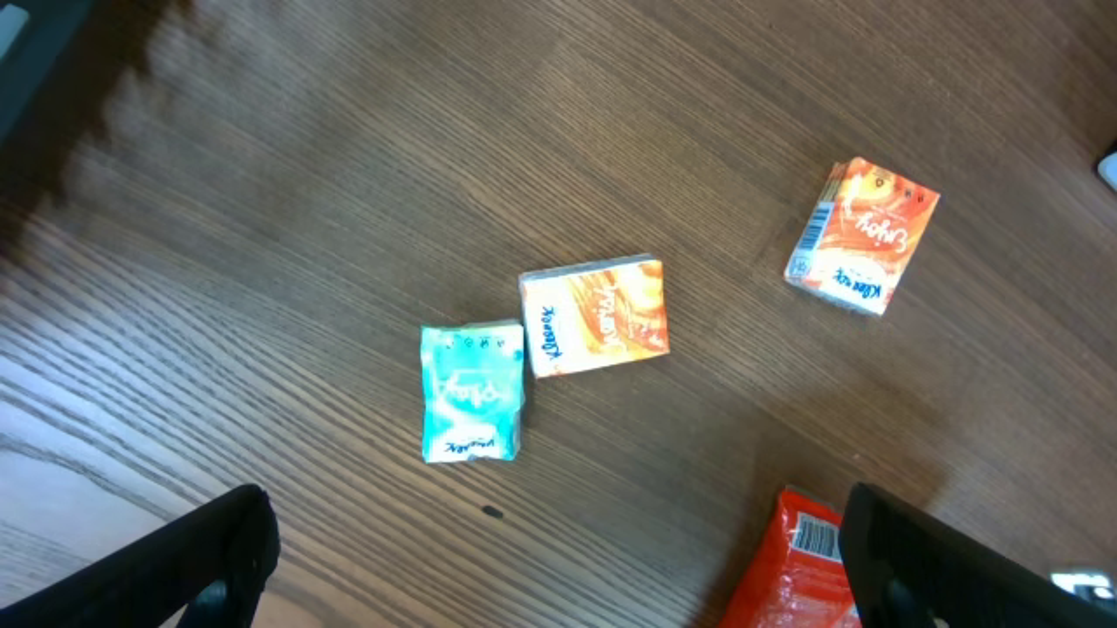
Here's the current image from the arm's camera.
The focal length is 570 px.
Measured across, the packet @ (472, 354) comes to 48 mm.
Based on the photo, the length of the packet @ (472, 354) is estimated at 68 mm.
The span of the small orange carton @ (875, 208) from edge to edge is 56 mm.
